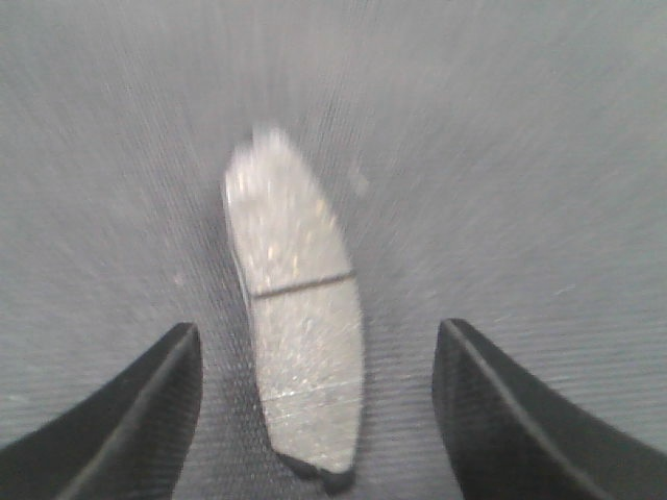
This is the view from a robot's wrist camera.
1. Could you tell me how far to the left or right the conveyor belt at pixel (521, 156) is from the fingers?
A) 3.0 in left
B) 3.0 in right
B
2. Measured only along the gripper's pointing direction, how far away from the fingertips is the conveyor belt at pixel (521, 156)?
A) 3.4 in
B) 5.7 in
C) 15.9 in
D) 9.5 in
A
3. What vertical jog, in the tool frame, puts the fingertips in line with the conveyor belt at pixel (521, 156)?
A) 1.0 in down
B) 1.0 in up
B
